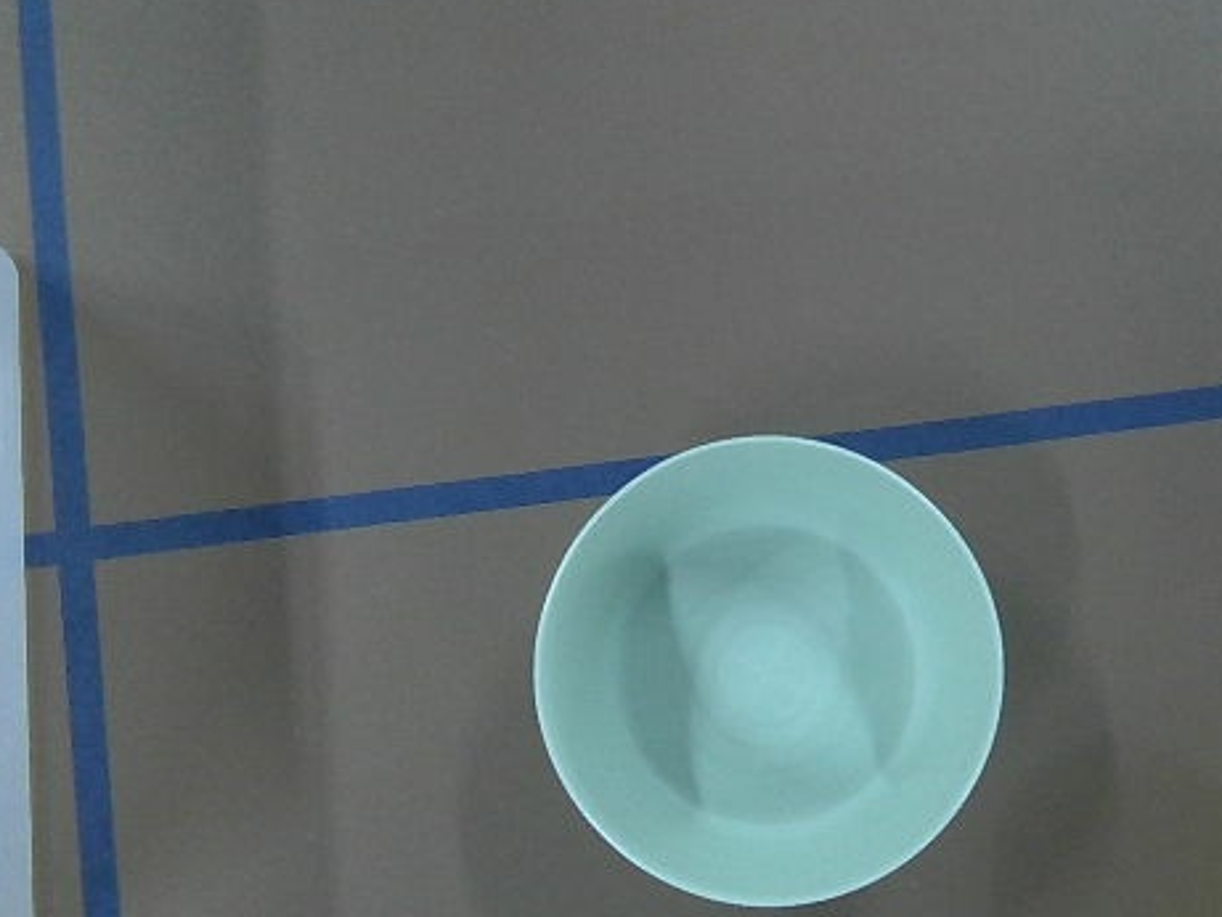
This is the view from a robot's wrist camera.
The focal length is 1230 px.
The bowl measures 117 mm across.
The estimated depth of the bowl from the camera is 352 mm.
